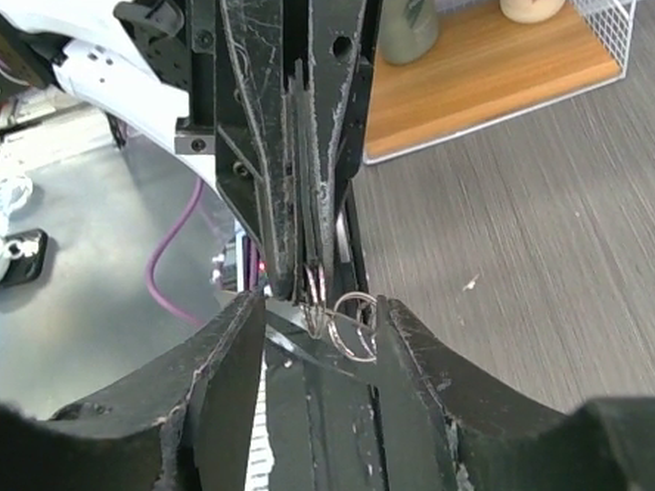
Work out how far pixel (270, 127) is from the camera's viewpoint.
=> 7.1 in or so.
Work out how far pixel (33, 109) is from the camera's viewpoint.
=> 36.1 in or so.
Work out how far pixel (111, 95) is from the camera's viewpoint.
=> 19.4 in or so.
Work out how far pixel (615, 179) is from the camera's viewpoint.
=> 22.4 in or so.
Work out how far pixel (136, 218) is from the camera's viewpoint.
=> 28.5 in or so.
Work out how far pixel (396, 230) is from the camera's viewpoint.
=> 24.1 in or so.
